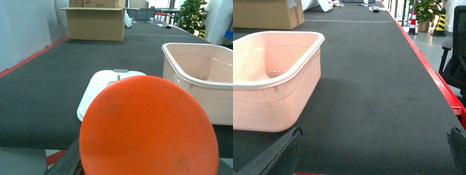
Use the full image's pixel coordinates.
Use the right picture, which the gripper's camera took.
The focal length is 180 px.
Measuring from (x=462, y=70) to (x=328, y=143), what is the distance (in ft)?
4.434

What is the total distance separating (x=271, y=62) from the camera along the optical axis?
611 mm

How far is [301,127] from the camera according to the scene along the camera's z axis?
16.50 inches

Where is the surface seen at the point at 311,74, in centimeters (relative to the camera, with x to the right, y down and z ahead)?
(-10.0, -3.4, 48.6)

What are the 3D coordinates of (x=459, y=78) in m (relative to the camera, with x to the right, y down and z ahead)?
(0.886, -0.073, 1.426)

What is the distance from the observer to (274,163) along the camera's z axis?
7.3 cm

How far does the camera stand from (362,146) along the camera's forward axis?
37.4cm

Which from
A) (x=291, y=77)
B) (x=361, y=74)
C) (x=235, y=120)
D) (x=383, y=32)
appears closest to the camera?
(x=291, y=77)

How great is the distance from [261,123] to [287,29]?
1.065 meters

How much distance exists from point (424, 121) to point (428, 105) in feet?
0.234

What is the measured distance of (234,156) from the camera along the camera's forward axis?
37.3cm

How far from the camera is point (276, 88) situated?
0.321 meters

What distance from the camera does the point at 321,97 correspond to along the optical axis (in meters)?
0.524

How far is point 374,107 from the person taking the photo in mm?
477

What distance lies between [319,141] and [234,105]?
17.6 cm

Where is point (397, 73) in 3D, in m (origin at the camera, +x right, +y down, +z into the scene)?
(0.176, -0.051, 0.659)

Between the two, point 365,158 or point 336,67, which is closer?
point 365,158

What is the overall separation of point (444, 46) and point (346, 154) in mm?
1520

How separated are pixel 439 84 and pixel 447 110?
153 mm

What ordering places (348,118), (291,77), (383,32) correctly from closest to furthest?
(291,77)
(348,118)
(383,32)

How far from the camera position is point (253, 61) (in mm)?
562

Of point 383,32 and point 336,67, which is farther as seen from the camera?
point 383,32

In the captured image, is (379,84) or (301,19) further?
(301,19)
